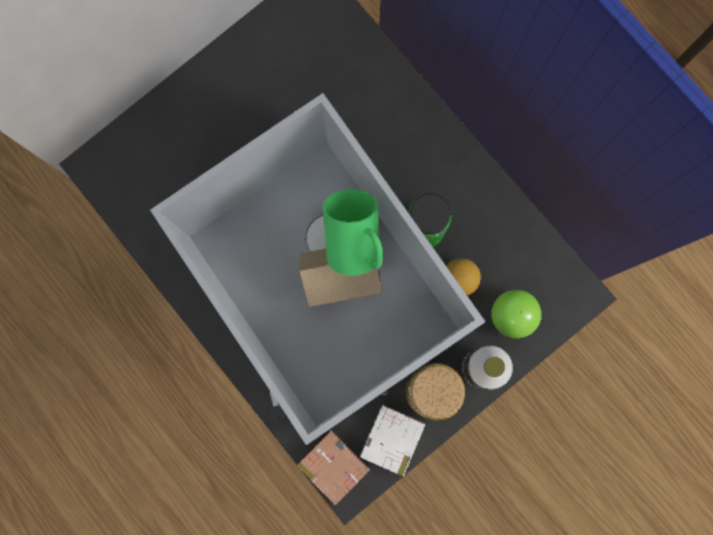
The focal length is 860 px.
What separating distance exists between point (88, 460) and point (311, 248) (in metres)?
1.110

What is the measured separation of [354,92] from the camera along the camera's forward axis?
147.3 centimetres

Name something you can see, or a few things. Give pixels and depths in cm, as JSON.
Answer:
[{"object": "box", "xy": [332, 467], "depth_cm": 136.1}, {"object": "mug", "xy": [351, 239], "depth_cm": 124.9}, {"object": "bottle", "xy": [487, 368], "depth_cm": 127.1}, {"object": "jar", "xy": [431, 217], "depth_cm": 130.1}]

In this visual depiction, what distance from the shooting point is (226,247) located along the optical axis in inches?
56.58

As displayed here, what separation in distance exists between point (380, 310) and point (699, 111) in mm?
561

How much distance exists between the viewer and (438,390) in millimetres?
1281

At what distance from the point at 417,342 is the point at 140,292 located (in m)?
1.045

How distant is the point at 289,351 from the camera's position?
1414 millimetres

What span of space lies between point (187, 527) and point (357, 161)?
4.126 ft

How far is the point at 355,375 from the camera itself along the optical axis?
140.8cm

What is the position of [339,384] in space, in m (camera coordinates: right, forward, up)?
(-0.028, 1.406, -0.192)

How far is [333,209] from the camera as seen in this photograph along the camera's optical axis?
1297mm

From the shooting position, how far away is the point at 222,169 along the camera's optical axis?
4.051 ft

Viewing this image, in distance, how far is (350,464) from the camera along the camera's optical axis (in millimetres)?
1361

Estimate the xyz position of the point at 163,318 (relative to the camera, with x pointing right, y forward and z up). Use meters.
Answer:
(-0.499, 2.211, -0.133)
